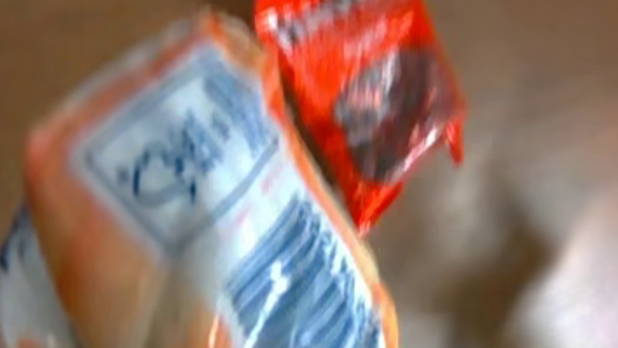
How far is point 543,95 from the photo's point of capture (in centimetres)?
41.4

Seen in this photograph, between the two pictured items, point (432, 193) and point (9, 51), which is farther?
point (432, 193)

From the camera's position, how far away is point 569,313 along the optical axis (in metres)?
0.450

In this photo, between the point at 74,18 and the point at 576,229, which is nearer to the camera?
the point at 74,18

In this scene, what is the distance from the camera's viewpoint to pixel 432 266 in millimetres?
404

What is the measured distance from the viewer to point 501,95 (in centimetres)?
40.2

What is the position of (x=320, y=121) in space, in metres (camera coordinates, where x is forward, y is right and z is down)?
(0.334, 0.006, -0.031)

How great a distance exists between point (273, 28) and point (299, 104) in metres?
0.046

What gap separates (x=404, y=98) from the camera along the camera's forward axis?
340 millimetres

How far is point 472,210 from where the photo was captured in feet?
1.338

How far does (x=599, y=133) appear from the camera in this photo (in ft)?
1.426

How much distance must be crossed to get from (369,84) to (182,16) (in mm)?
116

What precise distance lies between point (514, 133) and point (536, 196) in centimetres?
5.1

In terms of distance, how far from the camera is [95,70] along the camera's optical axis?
313mm

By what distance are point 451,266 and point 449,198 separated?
0.161 ft

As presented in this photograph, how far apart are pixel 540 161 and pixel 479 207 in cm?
5.8

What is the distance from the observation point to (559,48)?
41.2 centimetres

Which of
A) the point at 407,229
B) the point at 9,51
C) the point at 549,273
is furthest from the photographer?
the point at 549,273

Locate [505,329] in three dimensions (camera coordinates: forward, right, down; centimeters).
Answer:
(43.2, 14.4, 11.4)

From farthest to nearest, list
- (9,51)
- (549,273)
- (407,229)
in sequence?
(549,273) > (407,229) > (9,51)

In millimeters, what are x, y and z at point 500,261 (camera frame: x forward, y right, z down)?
(422, 137, 63)

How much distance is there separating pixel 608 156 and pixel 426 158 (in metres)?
0.154

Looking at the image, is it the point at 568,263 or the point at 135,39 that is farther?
the point at 568,263
